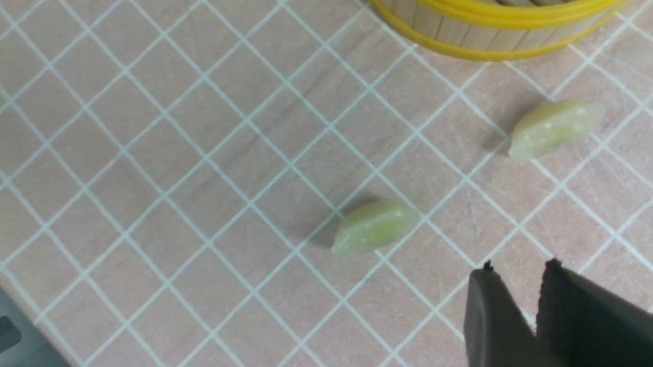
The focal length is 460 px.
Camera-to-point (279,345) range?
I'd say 328 millimetres.
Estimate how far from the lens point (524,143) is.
324 millimetres or so.
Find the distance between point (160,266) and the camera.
Maybe 343 millimetres.
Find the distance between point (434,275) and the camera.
I'd estimate 327 millimetres.
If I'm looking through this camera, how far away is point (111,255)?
Point (111,255) sits about 348 millimetres away.
